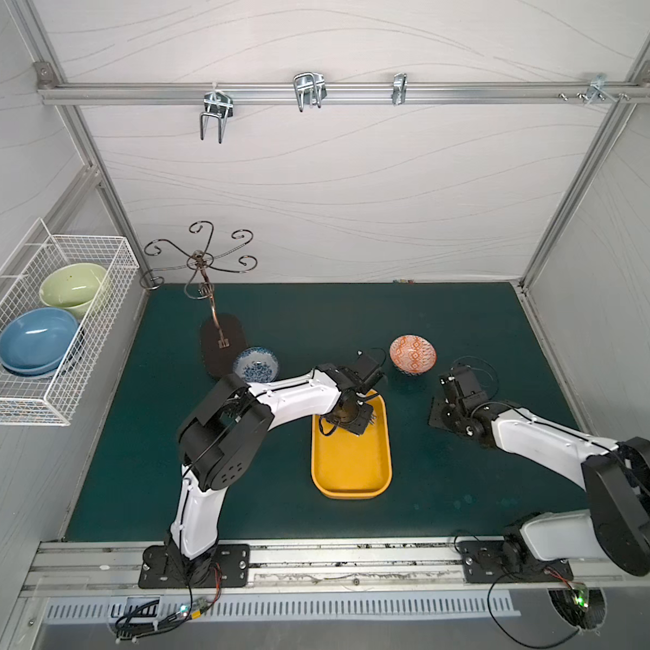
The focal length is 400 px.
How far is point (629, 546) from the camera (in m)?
0.45
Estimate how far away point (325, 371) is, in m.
0.69
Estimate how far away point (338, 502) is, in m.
0.83
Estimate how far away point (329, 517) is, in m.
0.83
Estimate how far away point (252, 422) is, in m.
0.50
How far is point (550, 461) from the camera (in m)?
0.55
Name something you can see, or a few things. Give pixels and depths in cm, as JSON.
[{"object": "black cable right base", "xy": [496, 574], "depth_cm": 74.1}, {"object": "metal mug tree stand", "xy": [201, 262], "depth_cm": 83.9}, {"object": "red white patterned bowl", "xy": [413, 353], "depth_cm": 105.9}]
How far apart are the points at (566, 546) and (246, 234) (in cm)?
79.3
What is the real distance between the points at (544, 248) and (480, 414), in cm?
71.1
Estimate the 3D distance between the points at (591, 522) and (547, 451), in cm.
9.8
